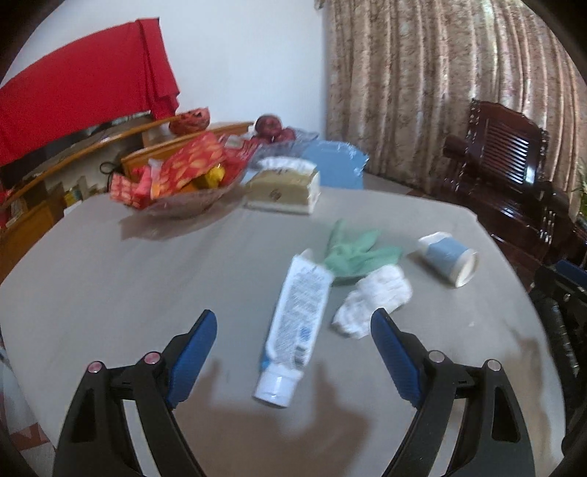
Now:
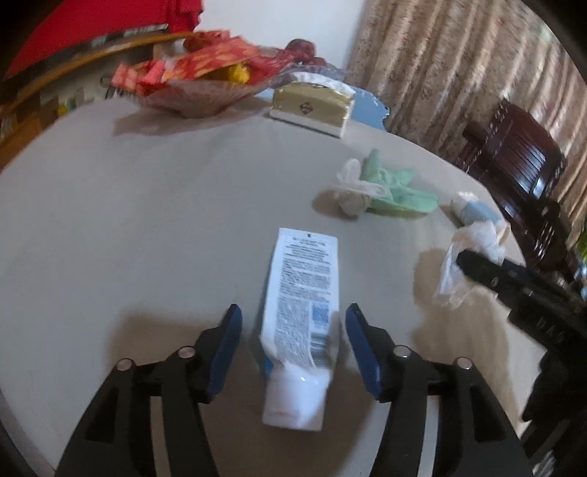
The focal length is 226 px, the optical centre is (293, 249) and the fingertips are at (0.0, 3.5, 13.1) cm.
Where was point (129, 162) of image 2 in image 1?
[139, 269]
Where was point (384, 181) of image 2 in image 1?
[341, 256]
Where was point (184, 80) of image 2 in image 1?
[169, 193]
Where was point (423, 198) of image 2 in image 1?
[382, 257]
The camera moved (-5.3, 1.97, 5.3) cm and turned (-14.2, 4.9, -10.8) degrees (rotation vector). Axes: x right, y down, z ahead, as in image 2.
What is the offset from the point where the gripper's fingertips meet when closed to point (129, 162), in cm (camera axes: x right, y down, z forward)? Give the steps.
Match in image 1: (139, 269)
Lens distortion: too large to triangulate
Estimated depth: about 19.4 cm
Right of the camera: about -19.0 cm
Down from the camera: about -10.1 cm
Offset = (right, down, depth) - fingertips = (-19.0, -10.1, 19.4) - (0.0, 3.5, 13.1) = (-19.0, -13.6, 6.3) cm
Between the fingers? no
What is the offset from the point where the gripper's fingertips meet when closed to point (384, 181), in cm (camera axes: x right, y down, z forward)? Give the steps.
Match in image 1: (341, 256)
Lens distortion: too large to triangulate
Estimated depth: about 20.1 cm
Right of the camera: about 8.9 cm
Down from the camera: about -6.7 cm
Offset = (right, down, depth) - fingertips = (8.9, -6.7, 20.1) - (0.0, 3.5, 13.1) = (8.9, -10.2, 7.0) cm
Between the fingers? no
